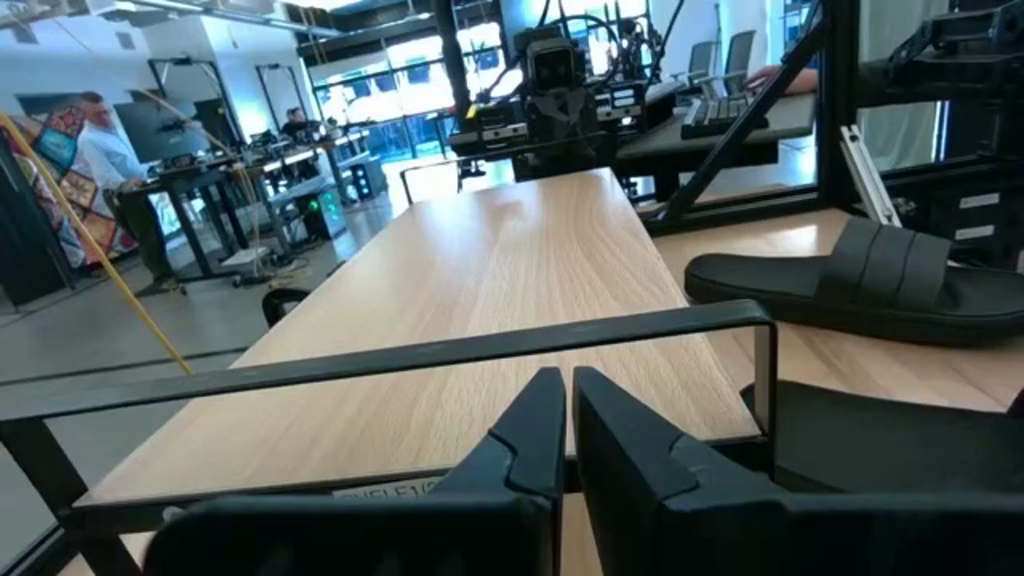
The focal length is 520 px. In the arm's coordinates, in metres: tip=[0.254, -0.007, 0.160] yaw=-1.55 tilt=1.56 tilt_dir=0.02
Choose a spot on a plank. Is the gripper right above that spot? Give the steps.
Plank: at (528, 274)
Where the gripper would land: below the picture
Error right in the picture ≈ -0.010 m
Error up in the picture ≈ 0.179 m
Picture right, in the arm's axes = (cos(yaw), sin(yaw)) = (cos(-1.55), sin(-1.55)) = (0.021, -1.000)
Picture up, in the arm's axes = (-sin(yaw), cos(yaw)) = (1.000, 0.021)
Move = error right × picture right + error up × picture up = -0.010 × (0.021, -1.000) + 0.179 × (1.000, 0.021) = (0.179, 0.014) m
Target = tip + move = (0.254, -0.007) + (0.179, 0.014) = (0.433, 0.007) m
Distance to move = √(0.179² + 0.014²) = 0.180 m
Lined up (within 0.02 m)? 0.180 ≥ 0.02, so no
